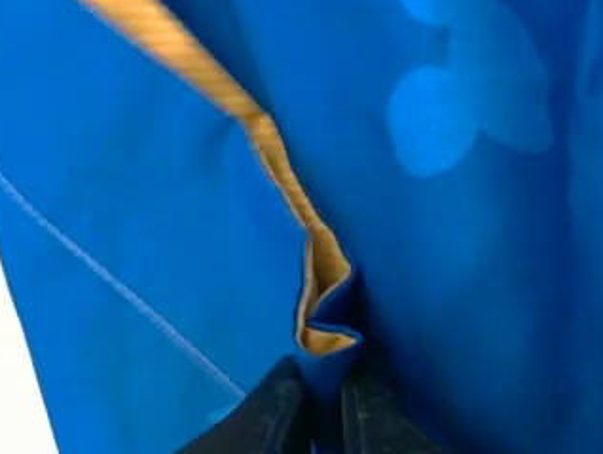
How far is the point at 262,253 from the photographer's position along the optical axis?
140mm

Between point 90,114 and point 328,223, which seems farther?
point 90,114

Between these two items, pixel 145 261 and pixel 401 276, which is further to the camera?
pixel 145 261

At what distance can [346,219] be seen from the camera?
0.122 meters

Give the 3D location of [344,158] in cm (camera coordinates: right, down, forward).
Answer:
(0.7, -1.1, 11.9)

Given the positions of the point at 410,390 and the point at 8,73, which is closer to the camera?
the point at 410,390

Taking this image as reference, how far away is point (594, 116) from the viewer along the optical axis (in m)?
0.115

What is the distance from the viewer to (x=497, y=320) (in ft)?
0.328

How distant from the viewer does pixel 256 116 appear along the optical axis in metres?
0.146

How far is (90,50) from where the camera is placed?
15.9 centimetres

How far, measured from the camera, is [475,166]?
10.1 cm

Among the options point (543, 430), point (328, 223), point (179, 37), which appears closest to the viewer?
point (543, 430)

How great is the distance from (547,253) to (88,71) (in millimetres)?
103

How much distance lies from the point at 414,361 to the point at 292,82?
0.050 m

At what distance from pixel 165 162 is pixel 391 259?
60mm

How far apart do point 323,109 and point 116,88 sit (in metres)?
0.055

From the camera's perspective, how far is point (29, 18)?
0.539ft

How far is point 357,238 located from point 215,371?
0.046 meters

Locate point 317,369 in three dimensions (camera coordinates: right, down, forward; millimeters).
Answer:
(3, 24, 124)

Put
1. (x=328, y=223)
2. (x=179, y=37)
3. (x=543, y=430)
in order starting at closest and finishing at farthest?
(x=543, y=430) < (x=328, y=223) < (x=179, y=37)

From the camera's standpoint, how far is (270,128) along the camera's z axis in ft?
0.468

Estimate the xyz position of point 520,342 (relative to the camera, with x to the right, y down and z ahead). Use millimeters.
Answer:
(30, 16, 99)
